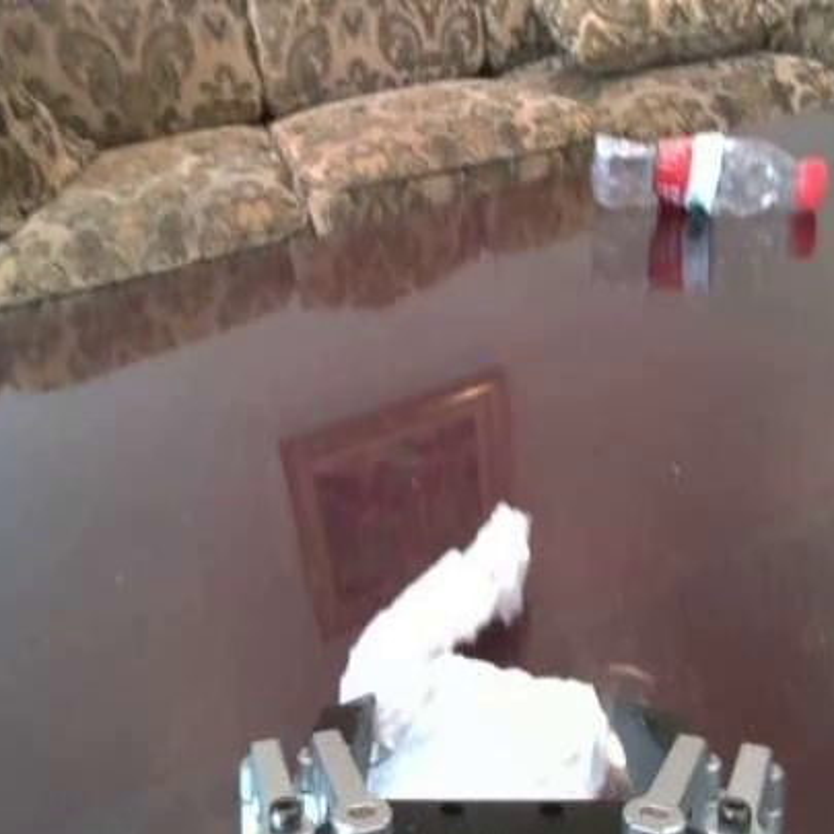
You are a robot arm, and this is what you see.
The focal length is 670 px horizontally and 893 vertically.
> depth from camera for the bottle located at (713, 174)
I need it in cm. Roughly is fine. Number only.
59
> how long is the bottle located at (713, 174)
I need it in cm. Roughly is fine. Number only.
21
